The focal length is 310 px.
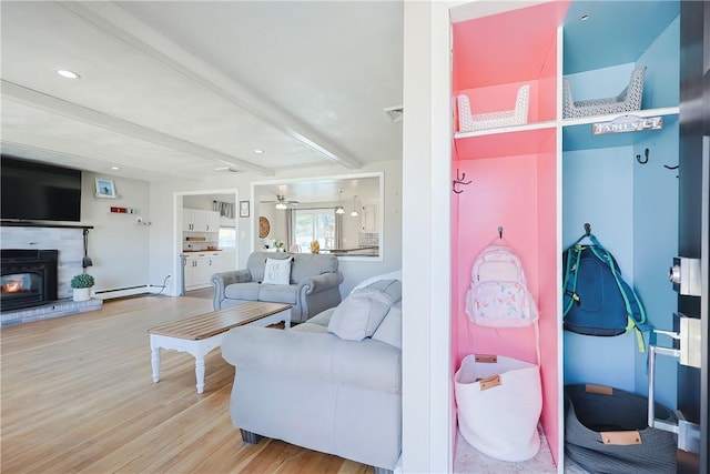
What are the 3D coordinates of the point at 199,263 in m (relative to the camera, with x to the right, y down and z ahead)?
(-3.66, 0.62, 7.23)

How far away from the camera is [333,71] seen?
2256mm

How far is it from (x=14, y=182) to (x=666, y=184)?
7.08 meters

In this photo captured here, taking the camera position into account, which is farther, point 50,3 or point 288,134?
point 288,134

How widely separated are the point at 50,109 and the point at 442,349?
370 cm

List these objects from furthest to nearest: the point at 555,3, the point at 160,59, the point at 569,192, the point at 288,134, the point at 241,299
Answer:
the point at 241,299 → the point at 288,134 → the point at 160,59 → the point at 569,192 → the point at 555,3

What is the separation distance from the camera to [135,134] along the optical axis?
3383 mm

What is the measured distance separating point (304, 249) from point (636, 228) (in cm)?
931

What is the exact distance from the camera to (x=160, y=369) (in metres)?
2.72

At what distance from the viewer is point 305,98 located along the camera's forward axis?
271 centimetres

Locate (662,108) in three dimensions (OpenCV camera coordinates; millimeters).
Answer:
(1263, -528, 1265)

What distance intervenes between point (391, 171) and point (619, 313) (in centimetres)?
386

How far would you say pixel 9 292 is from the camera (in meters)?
4.55

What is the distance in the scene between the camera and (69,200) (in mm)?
5125

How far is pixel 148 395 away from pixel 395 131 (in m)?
3.37

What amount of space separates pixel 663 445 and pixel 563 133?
1.34m

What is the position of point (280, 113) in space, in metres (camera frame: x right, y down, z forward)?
(-0.72, -1.19, 2.97)

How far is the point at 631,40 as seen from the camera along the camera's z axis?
4.56 feet

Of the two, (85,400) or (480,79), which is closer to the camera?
(480,79)

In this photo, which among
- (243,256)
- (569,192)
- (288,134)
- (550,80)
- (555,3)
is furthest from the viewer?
(243,256)

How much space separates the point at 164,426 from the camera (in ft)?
6.26

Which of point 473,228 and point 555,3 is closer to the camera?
point 555,3

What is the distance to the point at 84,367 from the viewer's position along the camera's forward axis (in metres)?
2.78
